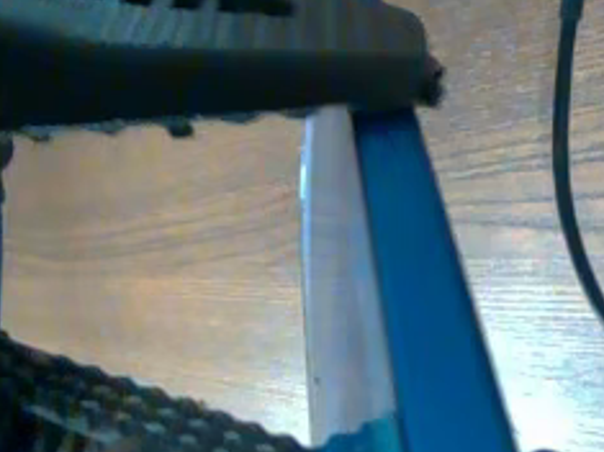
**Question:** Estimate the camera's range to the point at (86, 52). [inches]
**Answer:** 2.9in from the camera.

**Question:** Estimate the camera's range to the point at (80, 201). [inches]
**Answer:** 20.4in from the camera.

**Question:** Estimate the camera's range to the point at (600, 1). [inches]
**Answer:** 9.2in from the camera.

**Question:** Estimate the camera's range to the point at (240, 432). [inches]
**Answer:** 5.8in from the camera.

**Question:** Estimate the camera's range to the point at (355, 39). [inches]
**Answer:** 3.4in from the camera.

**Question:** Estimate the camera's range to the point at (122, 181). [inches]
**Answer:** 18.6in from the camera.

